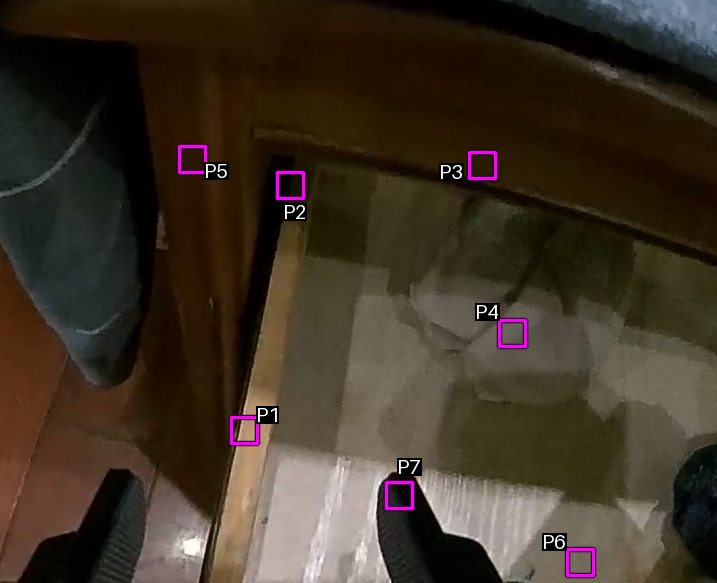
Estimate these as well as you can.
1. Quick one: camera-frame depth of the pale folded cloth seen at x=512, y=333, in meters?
0.260 metres
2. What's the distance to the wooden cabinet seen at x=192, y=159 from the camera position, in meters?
0.160 metres
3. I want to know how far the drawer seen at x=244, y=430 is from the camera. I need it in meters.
0.186 metres
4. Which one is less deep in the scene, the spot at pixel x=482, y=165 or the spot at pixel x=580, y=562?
the spot at pixel x=482, y=165
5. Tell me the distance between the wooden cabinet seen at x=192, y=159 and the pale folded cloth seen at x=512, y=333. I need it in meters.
0.161 metres
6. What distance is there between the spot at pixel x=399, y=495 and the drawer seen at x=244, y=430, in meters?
0.093 metres
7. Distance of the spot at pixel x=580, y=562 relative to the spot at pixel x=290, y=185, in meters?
0.219 metres
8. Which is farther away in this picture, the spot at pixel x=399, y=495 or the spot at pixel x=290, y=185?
the spot at pixel x=290, y=185
